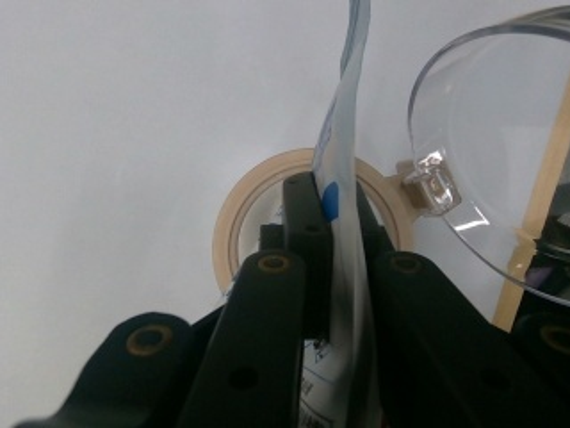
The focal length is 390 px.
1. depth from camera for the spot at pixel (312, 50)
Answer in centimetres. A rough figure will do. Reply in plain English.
The range from the camera to the spot at pixel (312, 50) is 24 cm.
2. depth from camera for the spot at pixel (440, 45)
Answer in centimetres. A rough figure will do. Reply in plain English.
The range from the camera to the spot at pixel (440, 45) is 25 cm.
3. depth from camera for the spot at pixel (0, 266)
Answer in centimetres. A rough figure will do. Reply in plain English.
The range from the camera to the spot at pixel (0, 266) is 23 cm.
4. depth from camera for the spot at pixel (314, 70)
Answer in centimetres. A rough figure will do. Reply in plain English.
The range from the camera to the spot at pixel (314, 70) is 24 cm.
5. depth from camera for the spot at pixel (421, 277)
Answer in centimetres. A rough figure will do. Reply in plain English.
The range from the camera to the spot at pixel (421, 277) is 7 cm.
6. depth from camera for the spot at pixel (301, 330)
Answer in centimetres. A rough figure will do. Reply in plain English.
The range from the camera to the spot at pixel (301, 330) is 6 cm.
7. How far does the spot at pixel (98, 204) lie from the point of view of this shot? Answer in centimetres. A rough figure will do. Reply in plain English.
Looking through the camera, the spot at pixel (98, 204) is about 24 cm away.
